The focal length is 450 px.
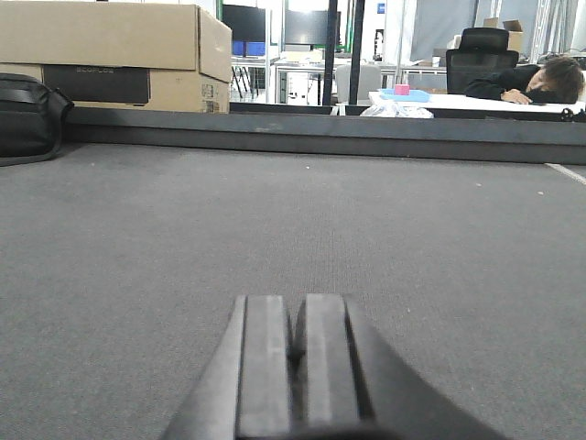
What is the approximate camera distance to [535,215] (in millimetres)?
641

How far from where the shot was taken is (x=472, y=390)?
0.320m

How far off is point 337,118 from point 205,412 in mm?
892

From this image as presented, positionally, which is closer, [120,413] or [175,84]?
[120,413]

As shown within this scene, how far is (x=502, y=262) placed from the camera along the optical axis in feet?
1.666

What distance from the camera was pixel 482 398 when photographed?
314 mm

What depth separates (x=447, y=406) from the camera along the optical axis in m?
0.074

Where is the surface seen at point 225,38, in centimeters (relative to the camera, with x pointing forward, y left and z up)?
(112.1, 16.3, 41.0)

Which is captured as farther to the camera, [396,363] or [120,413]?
[120,413]

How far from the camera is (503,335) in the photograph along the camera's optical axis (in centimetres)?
38.2

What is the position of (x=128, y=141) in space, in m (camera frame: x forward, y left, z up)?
(0.994, 0.357, 0.139)

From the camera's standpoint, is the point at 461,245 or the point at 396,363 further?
the point at 461,245

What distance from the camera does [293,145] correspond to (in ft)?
3.143

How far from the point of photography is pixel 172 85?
96.8 centimetres

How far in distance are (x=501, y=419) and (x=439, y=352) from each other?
0.226 feet

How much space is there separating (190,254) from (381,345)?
1.435 ft

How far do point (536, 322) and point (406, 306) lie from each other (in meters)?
0.111

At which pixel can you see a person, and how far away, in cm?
[540, 82], 228.3 cm
